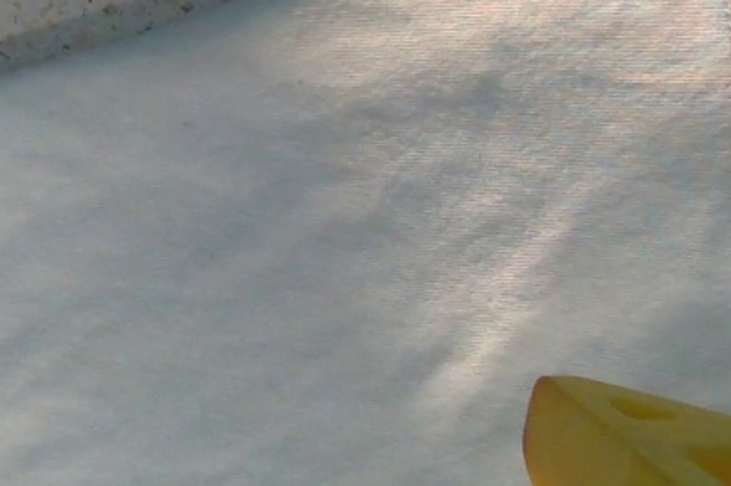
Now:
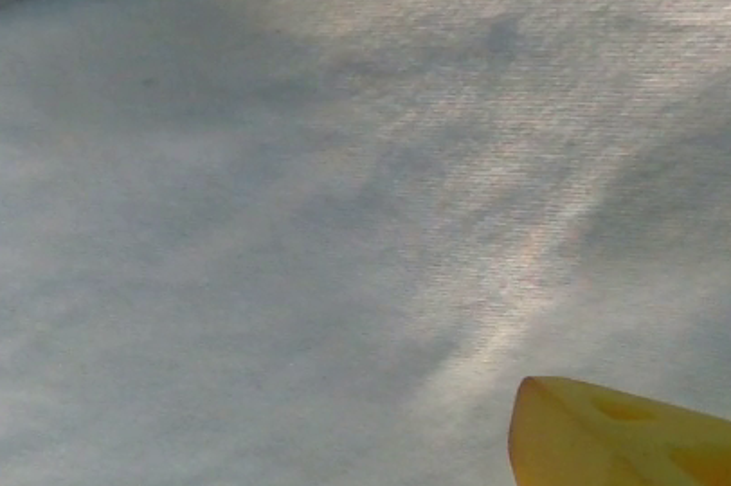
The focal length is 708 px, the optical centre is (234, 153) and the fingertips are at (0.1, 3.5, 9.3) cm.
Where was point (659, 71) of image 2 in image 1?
[616, 119]
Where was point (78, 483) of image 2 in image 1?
[107, 483]
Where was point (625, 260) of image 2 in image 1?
[591, 277]
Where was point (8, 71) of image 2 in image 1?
[59, 111]
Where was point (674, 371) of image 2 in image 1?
[634, 373]
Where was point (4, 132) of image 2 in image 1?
[56, 164]
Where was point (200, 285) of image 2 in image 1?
[226, 300]
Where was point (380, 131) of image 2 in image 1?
[386, 167]
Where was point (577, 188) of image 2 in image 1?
[551, 216]
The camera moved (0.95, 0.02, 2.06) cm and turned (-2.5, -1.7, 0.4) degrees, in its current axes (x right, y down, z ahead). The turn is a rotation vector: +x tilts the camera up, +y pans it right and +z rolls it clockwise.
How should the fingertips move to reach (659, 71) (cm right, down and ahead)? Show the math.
Match in image 1: (616, 119)
Lens distortion: small, but there's too little parallax to triangulate reliably
Estimated depth ≈ 10.6 cm
Right of the camera = (x − centre x) × depth ÷ focal length = (659 − 234) × 10.6 ÷ 708 = 6.4 cm
Down from the camera = (y − centre y) × depth ÷ focal length = (71 − 153) × 10.6 ÷ 708 = -1.2 cm
Offset = (right, down, depth) − fingertips = (6.4, -1.2, 10.6) − (0.1, 3.5, 9.3) = (6.3, -4.7, 1.3) cm
Would the fingertips close on that exact spot? no
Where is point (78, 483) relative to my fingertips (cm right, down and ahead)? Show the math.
Match in image 1: (107, 483)
Lens distortion: small
With the camera's turn undone = (107, 483) rotated by (2.5, 1.7, -0.4) degrees = (133, 445)
Shift in x = 133 − 78 = 55 px
Pixels from centre = 133 − 234 = -101 px
Depth = (focal length × move right − pixels from centre × move ahead) ÷ shift = (708 × 0.95 − (-101) × 2.06) ÷ 55 = (672.6 − (-208.06)) ÷ 55 = 880.66 ÷ 55 = 16.0 cm
Right of the camera = (x − centre x) × depth ÷ focal length = (78 − 234) × 16.0 ÷ 708 = -3.5 cm
Down from the camera = (y − centre y) × depth ÷ focal length = (483 − 153) × 16.0 ÷ 708 = 7.5 cm
Offset = (right, down, depth) − fingertips = (-3.5, 7.5, 16.0) − (0.1, 3.5, 9.3) = (-3.6, 4.0, 6.7) cm
Would the fingertips close on that exact spot? no
